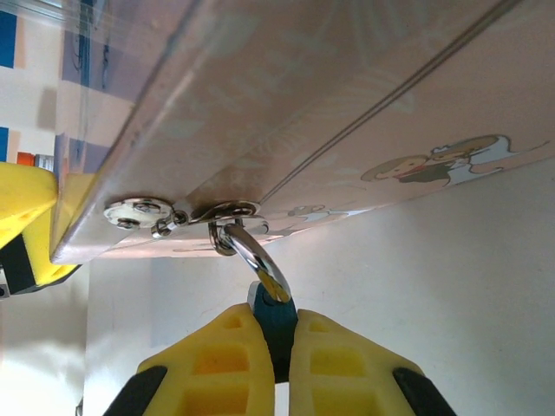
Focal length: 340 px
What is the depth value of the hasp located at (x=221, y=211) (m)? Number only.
0.080

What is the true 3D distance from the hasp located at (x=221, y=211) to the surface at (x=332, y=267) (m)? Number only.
0.064

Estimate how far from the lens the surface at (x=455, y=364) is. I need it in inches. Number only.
3.6

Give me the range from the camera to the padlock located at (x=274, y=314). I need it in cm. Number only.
8.3

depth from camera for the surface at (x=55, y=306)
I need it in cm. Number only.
60.2

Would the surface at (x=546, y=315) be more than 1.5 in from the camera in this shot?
yes

